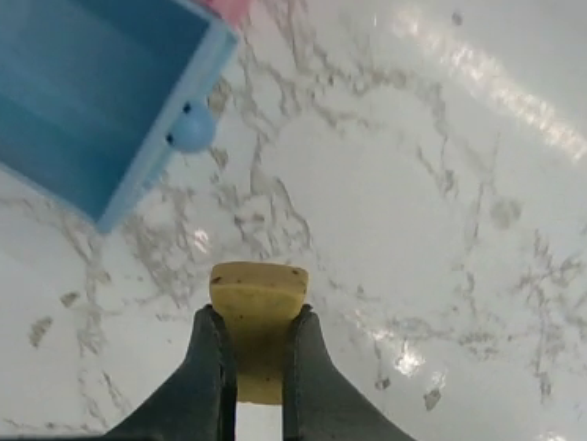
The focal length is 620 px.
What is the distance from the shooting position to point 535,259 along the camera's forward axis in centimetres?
28.0

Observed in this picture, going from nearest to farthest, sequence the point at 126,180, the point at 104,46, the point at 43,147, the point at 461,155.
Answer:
the point at 126,180, the point at 43,147, the point at 104,46, the point at 461,155

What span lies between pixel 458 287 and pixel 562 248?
0.05 m

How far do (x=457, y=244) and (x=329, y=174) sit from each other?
66mm

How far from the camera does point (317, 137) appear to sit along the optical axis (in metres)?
0.26

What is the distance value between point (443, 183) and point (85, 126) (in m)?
0.15

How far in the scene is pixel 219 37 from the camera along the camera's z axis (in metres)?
0.18

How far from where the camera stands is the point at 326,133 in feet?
0.86

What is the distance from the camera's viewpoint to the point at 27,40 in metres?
0.24

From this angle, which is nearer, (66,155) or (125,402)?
(66,155)

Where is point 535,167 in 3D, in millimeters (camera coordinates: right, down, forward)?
(105, -23, 272)

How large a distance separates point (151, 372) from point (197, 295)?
4.3 cm

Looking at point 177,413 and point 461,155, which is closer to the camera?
point 177,413

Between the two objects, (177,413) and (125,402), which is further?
(125,402)

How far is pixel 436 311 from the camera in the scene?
0.926ft

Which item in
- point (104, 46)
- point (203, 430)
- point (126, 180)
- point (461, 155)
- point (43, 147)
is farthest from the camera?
point (461, 155)

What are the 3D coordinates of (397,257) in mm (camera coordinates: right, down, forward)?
(46, 17, 276)

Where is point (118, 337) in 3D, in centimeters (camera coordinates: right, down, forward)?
(-7.9, 5.3, 27.5)

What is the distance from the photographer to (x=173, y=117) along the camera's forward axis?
181 mm

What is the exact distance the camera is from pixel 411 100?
26.3cm

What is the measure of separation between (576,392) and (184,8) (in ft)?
0.81

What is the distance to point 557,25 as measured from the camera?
0.26 m

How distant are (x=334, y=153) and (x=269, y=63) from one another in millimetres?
46
